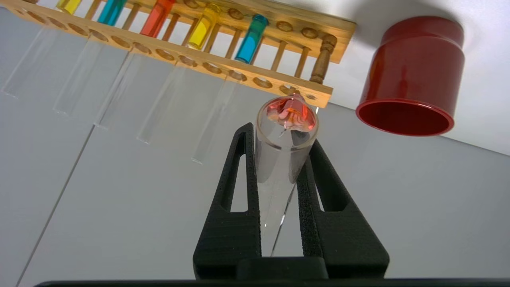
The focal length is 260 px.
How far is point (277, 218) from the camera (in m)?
0.44
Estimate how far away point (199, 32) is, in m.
0.29
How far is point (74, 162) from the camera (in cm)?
48.8
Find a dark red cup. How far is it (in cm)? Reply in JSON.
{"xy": [412, 75], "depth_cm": 21.3}
